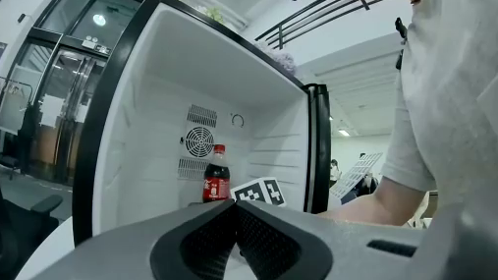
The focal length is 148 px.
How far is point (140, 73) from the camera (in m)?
0.21
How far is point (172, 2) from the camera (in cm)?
17.0
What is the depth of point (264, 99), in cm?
40.8
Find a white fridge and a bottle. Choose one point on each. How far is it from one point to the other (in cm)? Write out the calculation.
White fridge: pixel (160, 97), depth ≈ 34.7 cm
Bottle: pixel (214, 175), depth ≈ 32.5 cm
Difference across the image ≈ 23.8 cm
Depth difference = 34.7 - 32.5 = 2.2 cm
Distance = √(difference across the image² + depth difference²) = √(23.8² + 2.2²) = 23.9 cm
